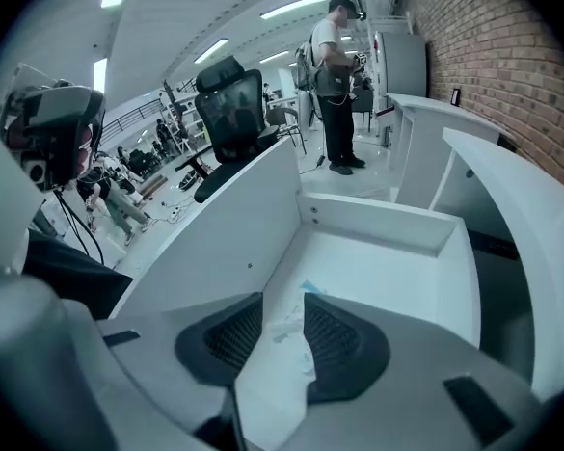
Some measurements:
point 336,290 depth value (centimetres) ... 20.7
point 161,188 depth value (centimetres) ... 243.1
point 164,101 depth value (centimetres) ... 229.5
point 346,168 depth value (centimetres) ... 138.6
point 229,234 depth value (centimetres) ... 15.8
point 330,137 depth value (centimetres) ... 122.9
